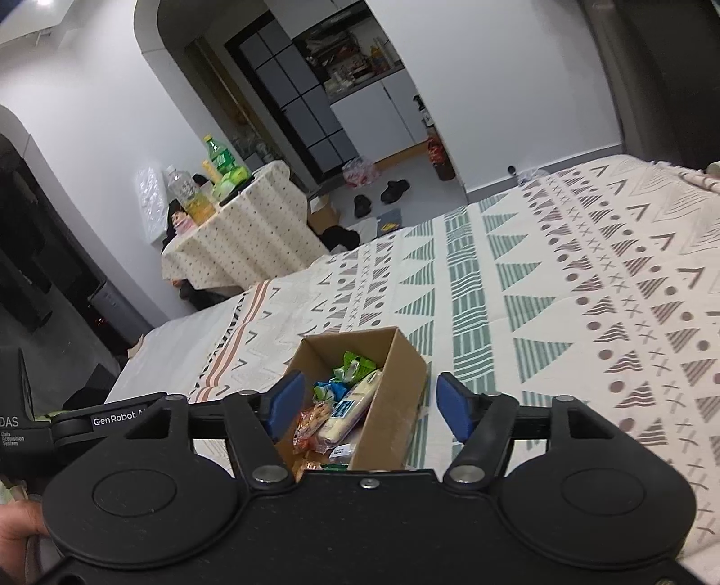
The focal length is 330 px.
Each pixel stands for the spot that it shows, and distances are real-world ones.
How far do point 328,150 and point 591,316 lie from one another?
11.163 feet

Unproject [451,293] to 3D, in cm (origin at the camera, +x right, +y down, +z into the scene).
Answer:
(13.4, -0.4, 53.7)

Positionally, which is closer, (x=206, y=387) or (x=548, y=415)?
(x=548, y=415)

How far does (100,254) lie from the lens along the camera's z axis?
1.420m

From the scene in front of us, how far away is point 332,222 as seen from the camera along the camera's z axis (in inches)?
89.02

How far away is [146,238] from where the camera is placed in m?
1.610

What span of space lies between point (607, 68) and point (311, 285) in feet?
5.291

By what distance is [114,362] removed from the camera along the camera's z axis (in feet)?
7.418

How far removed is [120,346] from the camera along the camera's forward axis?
2223 mm

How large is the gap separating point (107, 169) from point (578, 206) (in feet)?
6.956

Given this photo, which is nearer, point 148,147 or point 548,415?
point 548,415

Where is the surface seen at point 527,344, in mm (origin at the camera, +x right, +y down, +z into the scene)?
(195, 60, 380)

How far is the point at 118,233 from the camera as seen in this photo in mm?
1448

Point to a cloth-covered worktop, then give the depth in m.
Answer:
(253, 224), 1.015 m

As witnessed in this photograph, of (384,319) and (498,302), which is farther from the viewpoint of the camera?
(384,319)

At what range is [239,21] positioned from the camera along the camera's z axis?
2.323 m

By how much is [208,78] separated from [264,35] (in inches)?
28.99

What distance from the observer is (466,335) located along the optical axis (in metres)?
0.448
